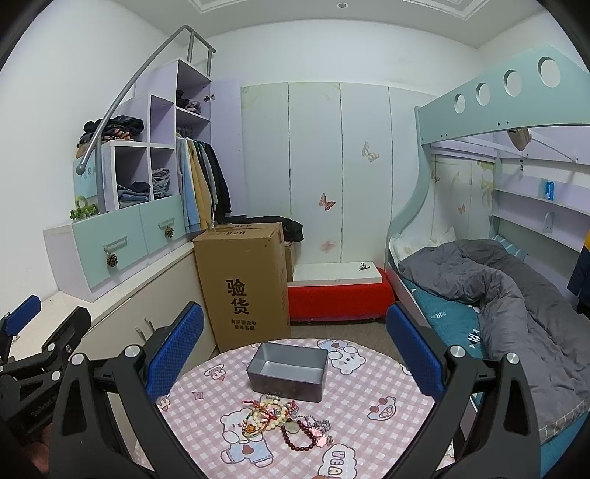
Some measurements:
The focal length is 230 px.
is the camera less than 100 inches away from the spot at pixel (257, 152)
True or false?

True

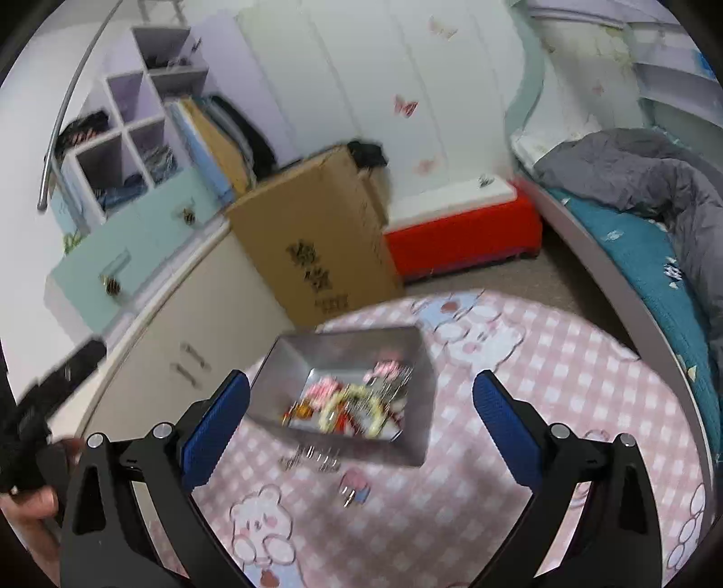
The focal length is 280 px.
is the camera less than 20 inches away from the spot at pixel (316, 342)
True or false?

True

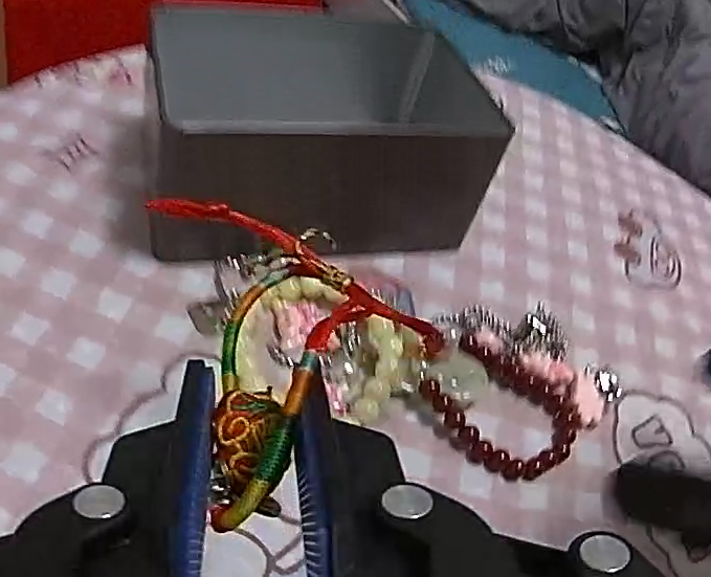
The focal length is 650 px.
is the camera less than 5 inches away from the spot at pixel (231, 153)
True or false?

False

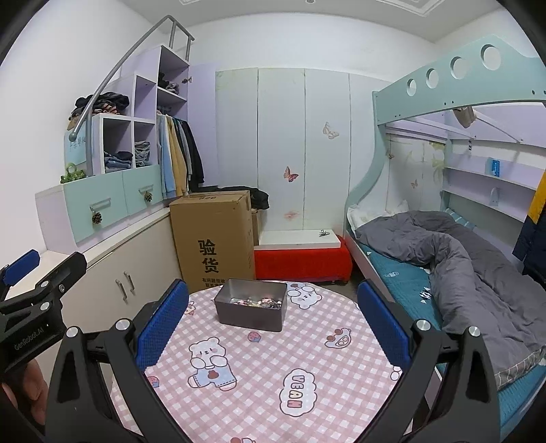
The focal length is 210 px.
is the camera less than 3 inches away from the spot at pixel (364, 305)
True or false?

False

